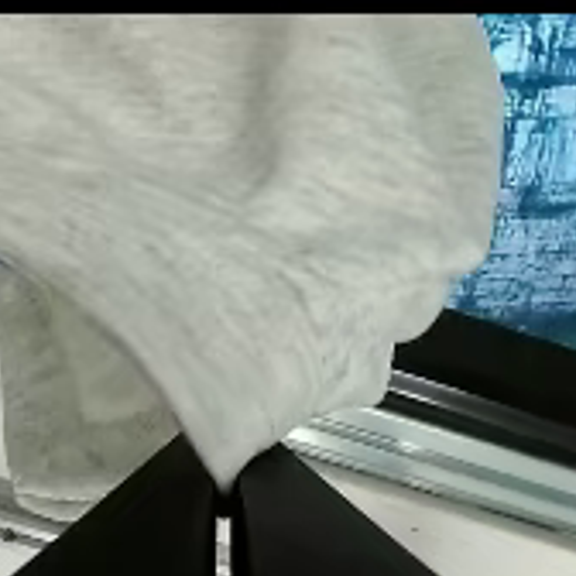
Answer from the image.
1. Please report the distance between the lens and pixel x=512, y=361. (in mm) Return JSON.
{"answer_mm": 428}
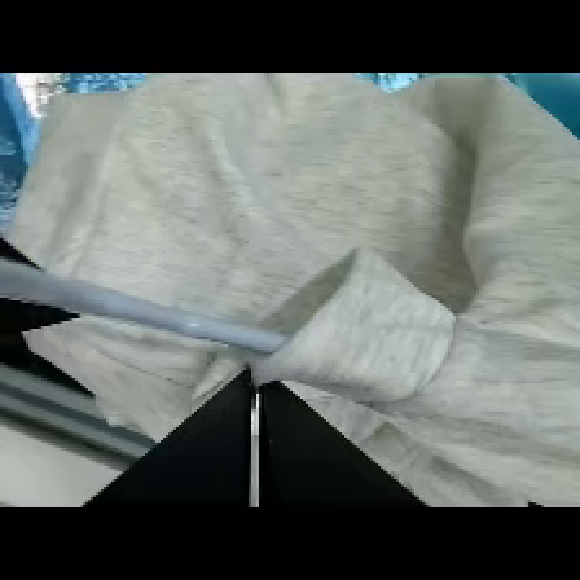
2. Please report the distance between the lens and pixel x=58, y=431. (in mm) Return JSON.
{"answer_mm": 469}
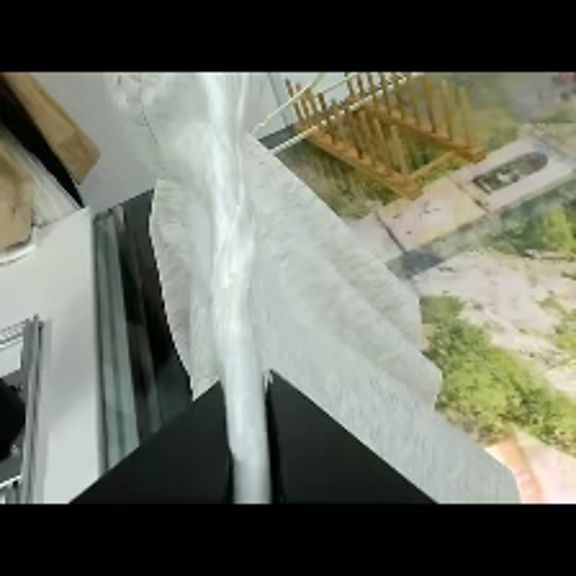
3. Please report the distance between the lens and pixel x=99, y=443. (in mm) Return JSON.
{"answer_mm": 659}
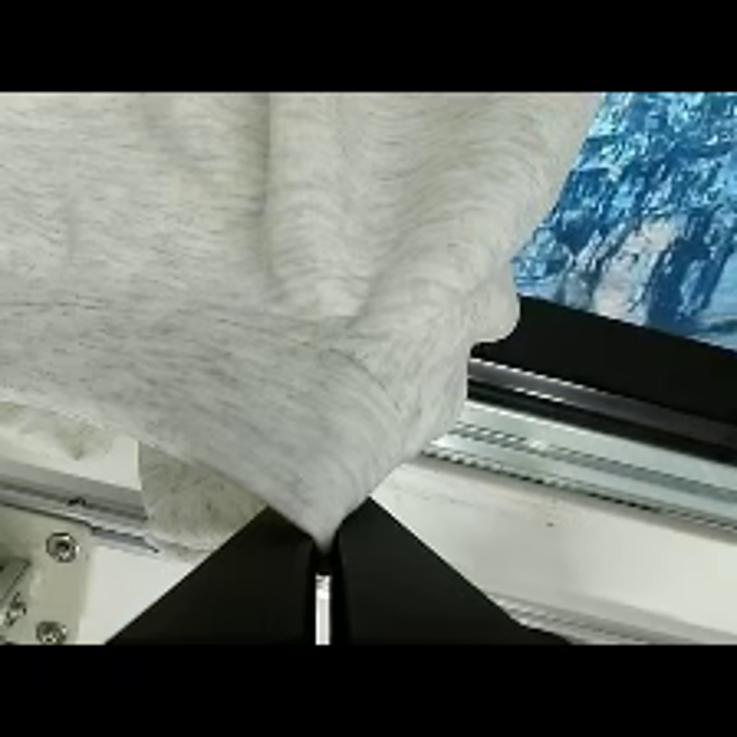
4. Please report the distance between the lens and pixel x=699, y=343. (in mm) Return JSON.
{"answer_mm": 399}
